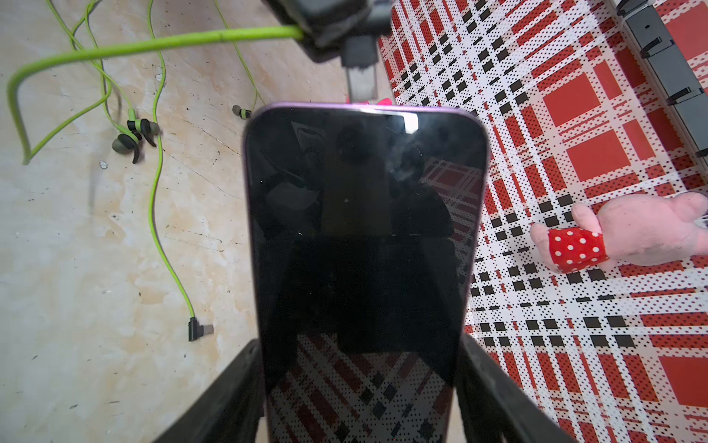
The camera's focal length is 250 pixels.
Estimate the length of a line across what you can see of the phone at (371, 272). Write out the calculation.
True span ≈ 7.1 cm
Edges: (253, 272), (469, 272)
Apparent span = 469 - 253 = 216 px
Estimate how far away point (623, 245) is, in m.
0.370
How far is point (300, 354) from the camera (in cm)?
8.4
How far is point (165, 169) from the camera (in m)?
0.271
